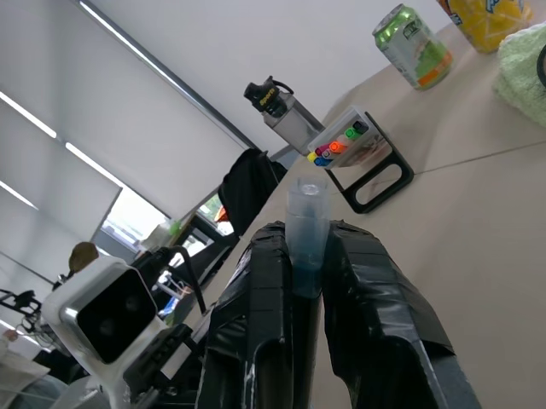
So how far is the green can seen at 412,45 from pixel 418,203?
239 mm
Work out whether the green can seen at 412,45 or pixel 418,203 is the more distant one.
The green can seen at 412,45
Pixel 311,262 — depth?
81 mm
